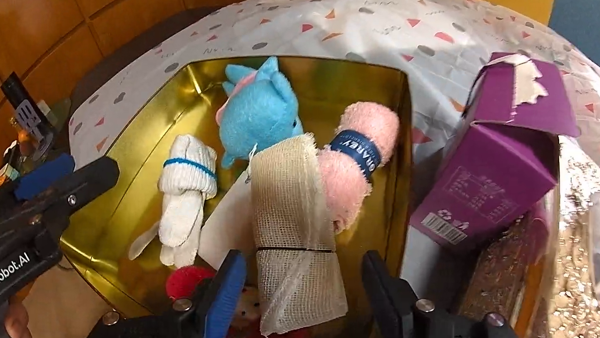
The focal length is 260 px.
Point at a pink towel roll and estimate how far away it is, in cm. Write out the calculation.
Pixel: (359, 153)
Edge pixels: (324, 148), (370, 174)
Apparent size = √((370 − 324)² + (174 − 148)²) = 53 px
Real size ≈ 4.0 cm
Distance = focal length × real size / apparent size = 260 × 4.0 / 53 = 19.6 cm
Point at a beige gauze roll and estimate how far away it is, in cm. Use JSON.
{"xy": [296, 229], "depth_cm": 14.2}
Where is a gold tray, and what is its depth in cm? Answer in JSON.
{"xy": [134, 162], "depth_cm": 24.7}
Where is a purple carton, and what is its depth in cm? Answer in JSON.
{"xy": [496, 183], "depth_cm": 10.8}
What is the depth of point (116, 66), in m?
0.508
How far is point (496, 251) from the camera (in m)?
0.127
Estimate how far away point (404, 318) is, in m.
0.068
